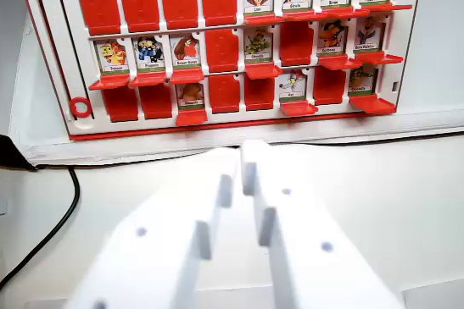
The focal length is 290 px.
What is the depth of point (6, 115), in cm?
29.1
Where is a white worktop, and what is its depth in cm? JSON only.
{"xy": [410, 181], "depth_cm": 27.7}
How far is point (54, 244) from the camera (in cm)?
25.8
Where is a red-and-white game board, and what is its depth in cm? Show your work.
Pixel: (222, 30)
Edges: (37, 33), (410, 33)
Apparent span = 410 - 37 = 373 px
True span ≈ 31.5 cm
Distance = focal length · true span / apparent span = 290 · 31.5 / 373 = 24.5 cm
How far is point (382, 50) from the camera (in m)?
0.260
